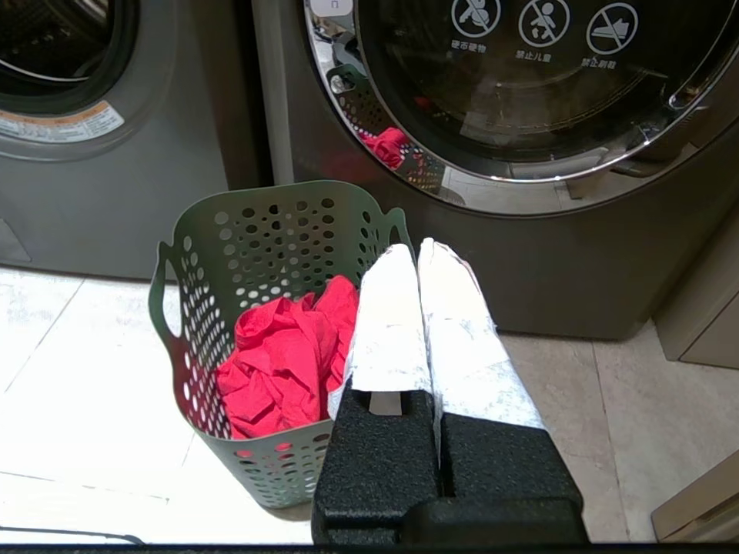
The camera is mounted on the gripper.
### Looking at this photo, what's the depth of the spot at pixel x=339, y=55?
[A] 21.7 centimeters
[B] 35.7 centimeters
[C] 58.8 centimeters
[C]

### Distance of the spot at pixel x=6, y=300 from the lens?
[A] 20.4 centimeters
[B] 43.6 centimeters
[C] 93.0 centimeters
[C]

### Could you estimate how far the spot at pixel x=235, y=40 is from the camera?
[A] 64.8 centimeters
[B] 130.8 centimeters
[A]

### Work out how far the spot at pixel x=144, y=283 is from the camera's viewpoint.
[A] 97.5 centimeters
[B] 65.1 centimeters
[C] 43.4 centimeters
[A]

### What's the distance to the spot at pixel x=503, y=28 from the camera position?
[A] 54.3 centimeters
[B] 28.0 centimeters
[A]

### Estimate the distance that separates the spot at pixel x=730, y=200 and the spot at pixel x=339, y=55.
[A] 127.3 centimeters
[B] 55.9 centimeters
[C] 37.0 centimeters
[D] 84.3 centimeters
[B]

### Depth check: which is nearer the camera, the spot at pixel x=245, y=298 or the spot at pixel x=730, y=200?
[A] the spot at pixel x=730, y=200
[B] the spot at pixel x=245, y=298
[A]

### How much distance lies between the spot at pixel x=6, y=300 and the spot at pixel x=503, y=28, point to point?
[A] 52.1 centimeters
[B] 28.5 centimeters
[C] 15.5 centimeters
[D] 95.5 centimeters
[D]

